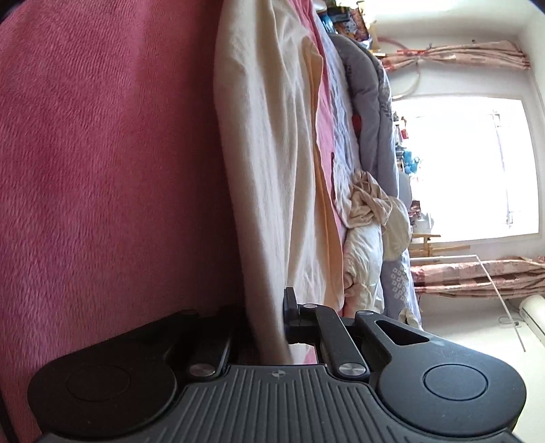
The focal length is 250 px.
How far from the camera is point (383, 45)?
1.808 meters

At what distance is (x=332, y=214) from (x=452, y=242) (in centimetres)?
232.4

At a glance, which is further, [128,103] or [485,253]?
[485,253]

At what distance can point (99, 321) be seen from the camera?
0.210 ft

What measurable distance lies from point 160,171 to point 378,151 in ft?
3.208

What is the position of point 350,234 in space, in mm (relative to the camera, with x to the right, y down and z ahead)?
(156, -7, 540)

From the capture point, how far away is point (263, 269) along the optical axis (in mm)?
92

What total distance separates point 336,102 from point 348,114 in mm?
246

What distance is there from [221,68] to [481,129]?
11.202 ft

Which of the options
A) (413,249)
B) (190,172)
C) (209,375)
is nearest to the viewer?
(209,375)

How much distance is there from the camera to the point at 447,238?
206.9 centimetres

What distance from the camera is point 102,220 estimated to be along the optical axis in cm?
6.8

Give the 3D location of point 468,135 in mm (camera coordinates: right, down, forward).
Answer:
(2257, -1213, 2209)

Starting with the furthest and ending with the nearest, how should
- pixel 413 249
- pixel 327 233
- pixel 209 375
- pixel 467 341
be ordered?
pixel 413 249 → pixel 467 341 → pixel 327 233 → pixel 209 375

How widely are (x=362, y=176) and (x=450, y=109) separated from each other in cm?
247.6

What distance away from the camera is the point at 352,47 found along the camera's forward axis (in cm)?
80.0

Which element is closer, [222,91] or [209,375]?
[209,375]

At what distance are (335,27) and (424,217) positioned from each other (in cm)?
190.9

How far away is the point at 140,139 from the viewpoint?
7.9cm

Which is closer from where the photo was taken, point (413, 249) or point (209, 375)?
point (209, 375)

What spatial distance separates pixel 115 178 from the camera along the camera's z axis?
0.071 metres

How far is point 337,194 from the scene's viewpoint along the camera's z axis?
1.456ft

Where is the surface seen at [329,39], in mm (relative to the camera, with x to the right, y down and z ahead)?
(169, -664, 643)
